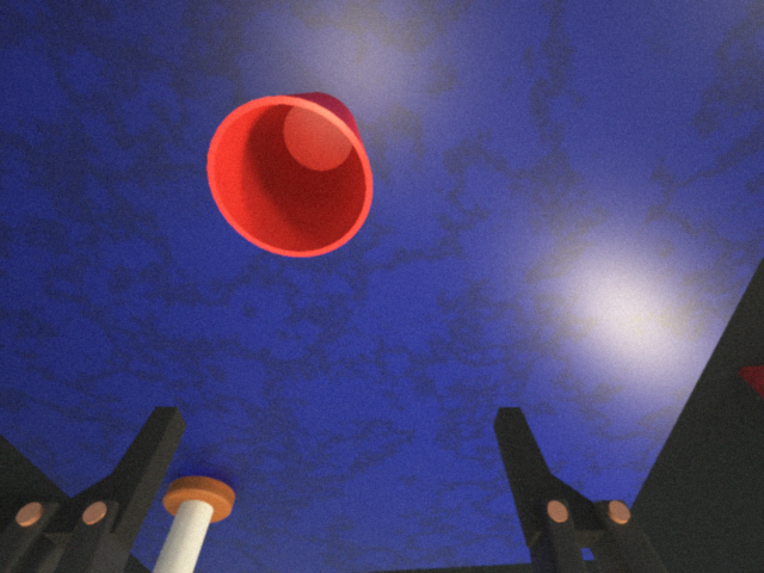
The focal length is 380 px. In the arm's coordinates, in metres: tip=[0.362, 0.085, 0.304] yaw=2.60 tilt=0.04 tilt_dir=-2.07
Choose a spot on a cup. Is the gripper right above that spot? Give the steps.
Cup: pixel (291, 173)
Spot straight below the gripper: (361, 189)
Gap right in the picture ≈ -0.047 m
Gap up in the picture ≈ 0.018 m
Picture right, in the arm's axes = (cos(yaw), sin(yaw)) = (cos(2.60), sin(2.60)) = (-0.857, 0.516)
Picture up, in the arm's axes = (-sin(yaw), cos(yaw)) = (-0.516, -0.857)
Move = gap right × picture right + gap up × picture up = -0.047 × (-0.857, 0.516) + 0.018 × (-0.516, -0.857) = (0.031, -0.040) m
New position = tip + move = (0.362, 0.085) + (0.031, -0.040) = (0.393, 0.045) m
Length of the move = √(0.031² + (-0.040)²) = 0.051 m
Lined up (within 0.02 m)? 0.051 ≥ 0.02, so no
